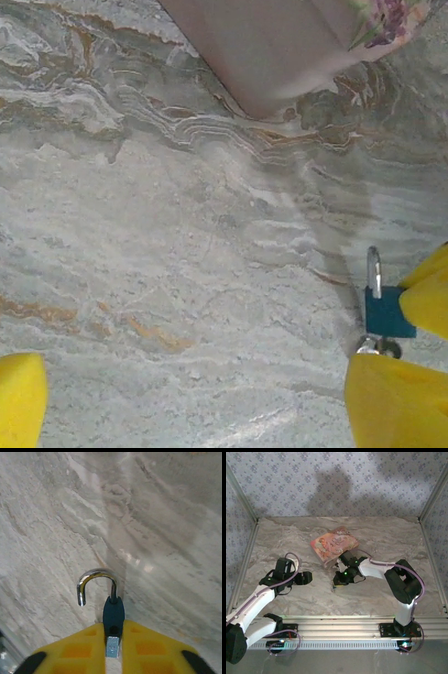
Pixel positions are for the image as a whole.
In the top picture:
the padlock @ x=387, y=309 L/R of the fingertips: right
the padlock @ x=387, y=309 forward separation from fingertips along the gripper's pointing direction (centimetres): 11.0
